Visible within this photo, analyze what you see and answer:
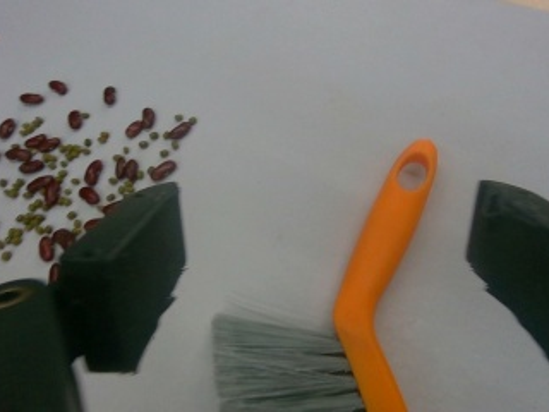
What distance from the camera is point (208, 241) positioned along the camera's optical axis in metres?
0.211

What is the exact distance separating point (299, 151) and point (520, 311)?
16.7 centimetres

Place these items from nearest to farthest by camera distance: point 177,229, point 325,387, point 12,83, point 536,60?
point 177,229 < point 325,387 < point 536,60 < point 12,83

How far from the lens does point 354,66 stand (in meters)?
0.252

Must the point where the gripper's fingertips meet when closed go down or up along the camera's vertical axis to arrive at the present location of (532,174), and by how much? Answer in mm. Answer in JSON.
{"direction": "up", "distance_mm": 24}

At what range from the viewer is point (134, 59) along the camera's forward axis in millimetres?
285

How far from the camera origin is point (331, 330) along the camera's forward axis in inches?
7.11

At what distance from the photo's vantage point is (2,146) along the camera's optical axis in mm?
266

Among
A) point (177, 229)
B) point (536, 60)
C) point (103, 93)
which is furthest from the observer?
point (103, 93)

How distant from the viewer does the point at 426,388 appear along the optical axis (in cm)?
16.3

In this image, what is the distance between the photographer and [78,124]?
0.261 m

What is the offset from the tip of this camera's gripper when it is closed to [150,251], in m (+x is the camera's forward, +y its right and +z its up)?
(-0.029, -0.043, -0.003)

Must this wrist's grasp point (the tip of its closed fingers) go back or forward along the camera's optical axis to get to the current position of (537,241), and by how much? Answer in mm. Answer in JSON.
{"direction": "back", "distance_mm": 42}

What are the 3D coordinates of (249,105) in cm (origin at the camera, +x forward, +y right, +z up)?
(25.0, -1.6, 6.7)

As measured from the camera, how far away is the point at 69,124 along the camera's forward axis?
0.859 feet

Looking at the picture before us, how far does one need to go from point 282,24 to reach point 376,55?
7.7cm

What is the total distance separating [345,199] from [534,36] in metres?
0.180

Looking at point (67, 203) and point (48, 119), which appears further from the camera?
point (48, 119)

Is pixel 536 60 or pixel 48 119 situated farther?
pixel 48 119

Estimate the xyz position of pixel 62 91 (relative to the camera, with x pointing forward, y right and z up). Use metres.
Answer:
(0.278, -0.152, 0.082)

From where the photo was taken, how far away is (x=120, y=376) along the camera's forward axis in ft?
0.614

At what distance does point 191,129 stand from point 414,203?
0.485ft

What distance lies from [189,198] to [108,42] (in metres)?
0.164

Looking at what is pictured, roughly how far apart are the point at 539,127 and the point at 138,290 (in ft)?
0.777

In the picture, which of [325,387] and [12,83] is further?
[12,83]

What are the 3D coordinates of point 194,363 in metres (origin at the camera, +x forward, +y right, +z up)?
(0.184, -0.038, -0.076)

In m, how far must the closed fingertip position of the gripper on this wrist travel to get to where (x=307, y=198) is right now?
0.102
